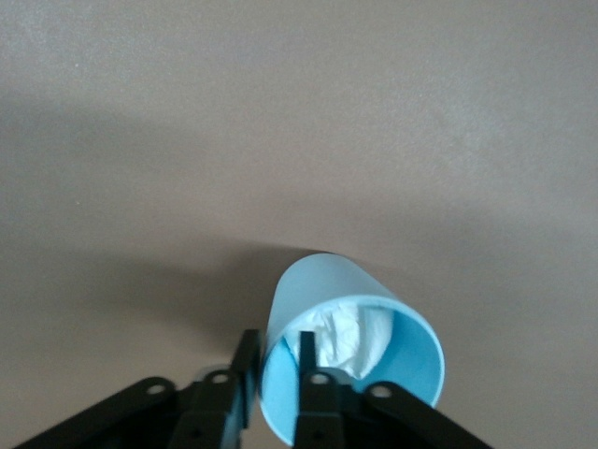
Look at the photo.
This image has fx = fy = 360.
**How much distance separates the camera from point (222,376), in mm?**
The depth is 120 mm.

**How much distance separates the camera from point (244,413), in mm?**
The depth is 127 mm.

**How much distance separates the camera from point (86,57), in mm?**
The depth is 175 mm.

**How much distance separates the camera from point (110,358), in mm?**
The depth is 218 mm.

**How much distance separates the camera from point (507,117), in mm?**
The depth is 204 mm.

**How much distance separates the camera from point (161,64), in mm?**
The depth is 179 mm.

